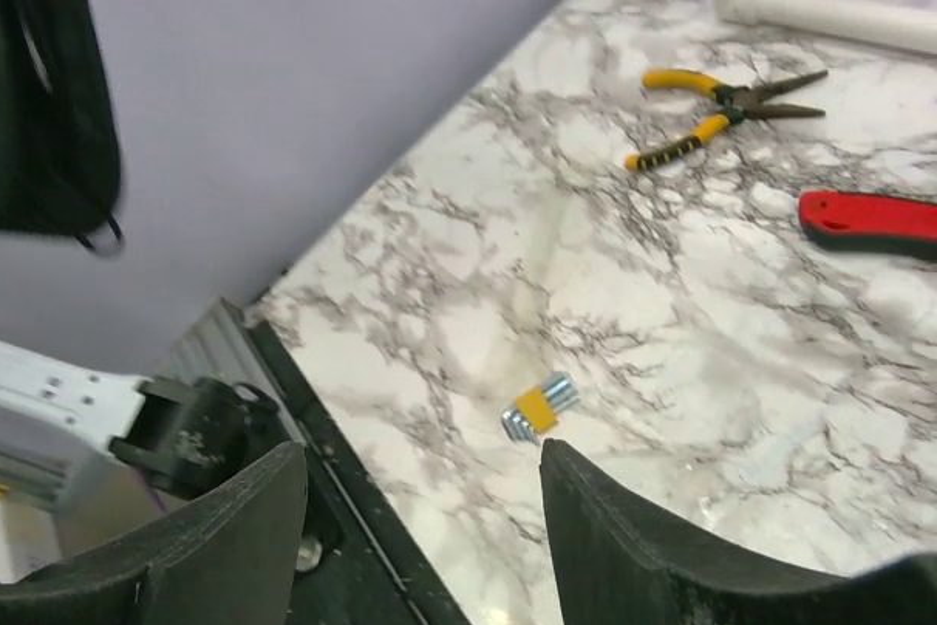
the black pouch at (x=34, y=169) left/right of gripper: Left.
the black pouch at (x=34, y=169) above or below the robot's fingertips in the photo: Above.
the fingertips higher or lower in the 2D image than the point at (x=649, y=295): Lower.
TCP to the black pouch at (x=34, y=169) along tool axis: 1.5 in.
